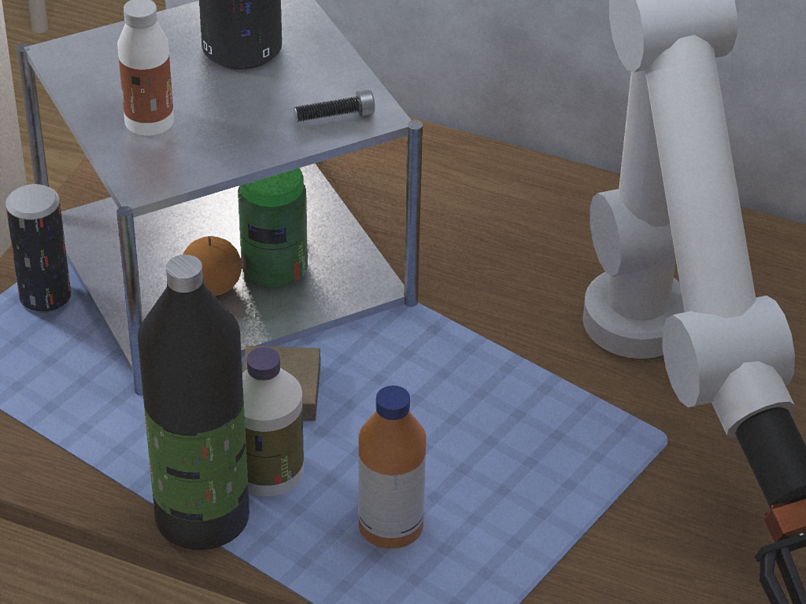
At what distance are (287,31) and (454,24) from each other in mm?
253

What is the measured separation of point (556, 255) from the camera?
2.272 m

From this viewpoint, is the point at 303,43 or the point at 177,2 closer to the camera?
the point at 303,43

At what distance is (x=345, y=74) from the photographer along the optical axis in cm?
211.1

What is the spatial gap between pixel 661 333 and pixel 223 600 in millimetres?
836

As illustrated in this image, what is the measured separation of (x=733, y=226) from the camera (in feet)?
6.184

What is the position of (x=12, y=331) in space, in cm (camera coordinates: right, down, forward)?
(-39.7, 3.0, 217.1)

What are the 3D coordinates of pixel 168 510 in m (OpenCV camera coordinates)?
(-0.213, 0.189, 1.938)

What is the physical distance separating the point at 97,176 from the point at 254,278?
10.51 inches

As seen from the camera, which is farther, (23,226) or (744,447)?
(23,226)

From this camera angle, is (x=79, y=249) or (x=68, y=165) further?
(x=68, y=165)

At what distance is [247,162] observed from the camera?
6.587 ft

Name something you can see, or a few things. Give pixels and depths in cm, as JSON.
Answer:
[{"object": "jar", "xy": [274, 229], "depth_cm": 214.9}, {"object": "bottle", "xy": [145, 71], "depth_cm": 198.3}]

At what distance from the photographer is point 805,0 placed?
214.5 centimetres

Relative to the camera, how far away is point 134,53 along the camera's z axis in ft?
6.469

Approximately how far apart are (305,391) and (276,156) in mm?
234

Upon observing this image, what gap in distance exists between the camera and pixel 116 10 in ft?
12.014

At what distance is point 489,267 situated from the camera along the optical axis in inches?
88.83
